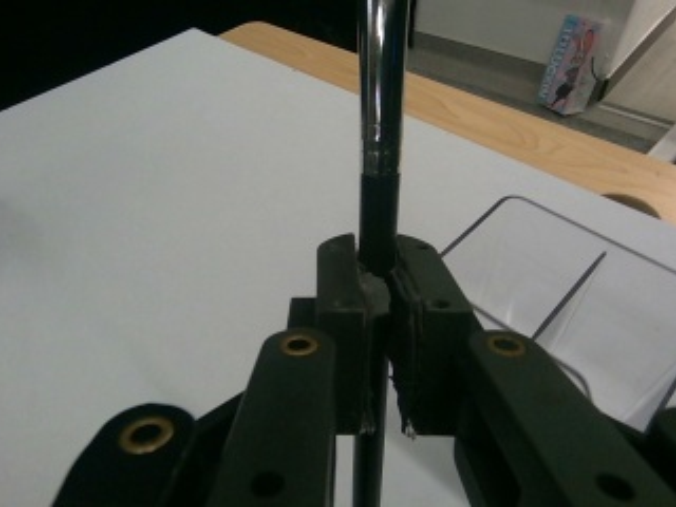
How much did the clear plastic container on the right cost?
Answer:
The photo can't show what the clear container cost, so I can't tell.
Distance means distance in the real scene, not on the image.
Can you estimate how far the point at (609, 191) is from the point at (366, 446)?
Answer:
Approx. 353 mm
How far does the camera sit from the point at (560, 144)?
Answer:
Approx. 414 mm
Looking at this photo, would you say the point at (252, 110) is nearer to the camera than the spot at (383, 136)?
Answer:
Nope
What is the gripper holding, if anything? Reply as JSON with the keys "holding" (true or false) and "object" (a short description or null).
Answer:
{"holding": true, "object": "slim rod, part black and part shiny metal"}
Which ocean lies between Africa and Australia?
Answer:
The Indian Ocean lies between Africa and Australia.
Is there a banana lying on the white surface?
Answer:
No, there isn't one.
